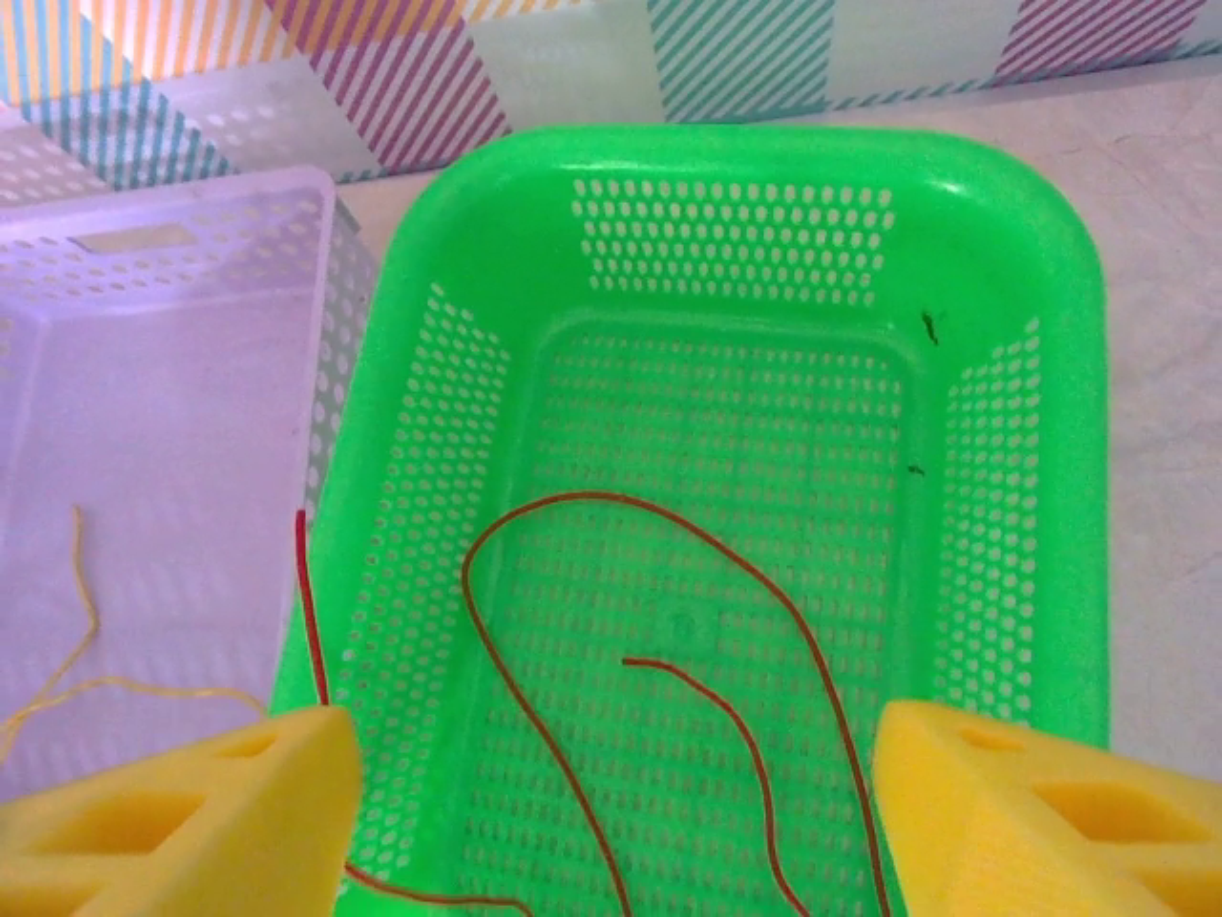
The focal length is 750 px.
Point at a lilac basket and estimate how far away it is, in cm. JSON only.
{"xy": [184, 319], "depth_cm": 43.7}
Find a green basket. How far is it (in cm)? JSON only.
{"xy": [821, 342], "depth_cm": 35.8}
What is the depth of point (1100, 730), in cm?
21.3
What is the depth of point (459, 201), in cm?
31.1
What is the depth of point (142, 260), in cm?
40.5
